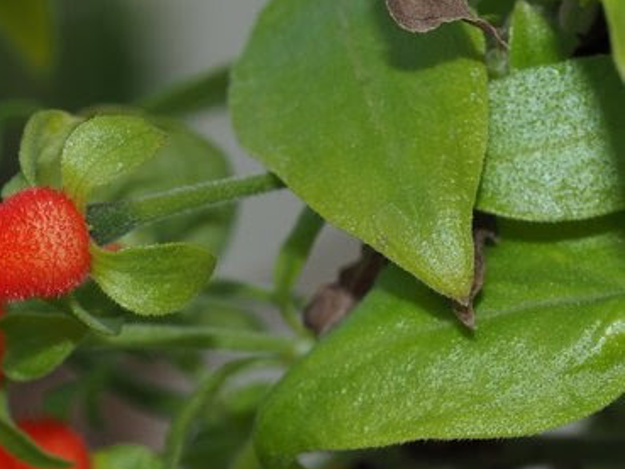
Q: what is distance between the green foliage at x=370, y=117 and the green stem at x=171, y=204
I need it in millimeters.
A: roughly 20 millimeters
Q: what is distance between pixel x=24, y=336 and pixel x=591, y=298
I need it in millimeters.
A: roughly 54 millimeters
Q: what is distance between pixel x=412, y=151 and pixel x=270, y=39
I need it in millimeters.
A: roughly 28 millimeters
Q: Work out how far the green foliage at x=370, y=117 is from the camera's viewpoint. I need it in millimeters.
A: Maybe 213 millimeters.
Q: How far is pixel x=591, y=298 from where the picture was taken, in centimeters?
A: Looks like 21.6 centimeters.
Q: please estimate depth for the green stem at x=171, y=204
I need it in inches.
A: 8.6 inches.
